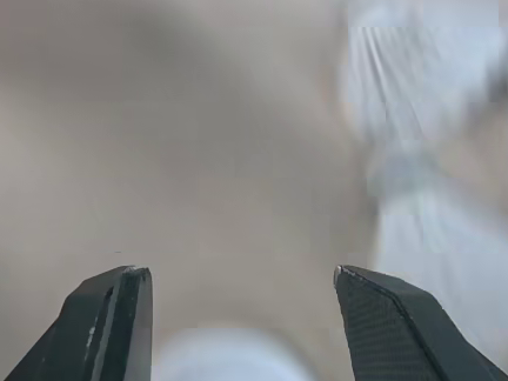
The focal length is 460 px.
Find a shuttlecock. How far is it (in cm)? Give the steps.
Location: (426, 58)
Endpoints: (345, 59), (505, 59)
Size in the image = 505 − 345 = 160 px
Physical size ≈ 6.6 cm
Depth = focal length × physical size ÷ size in the image = 460 × 6.6 ÷ 160 = 19.0 cm
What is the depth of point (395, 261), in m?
0.17
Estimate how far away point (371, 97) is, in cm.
19.2
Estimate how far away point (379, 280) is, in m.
0.09
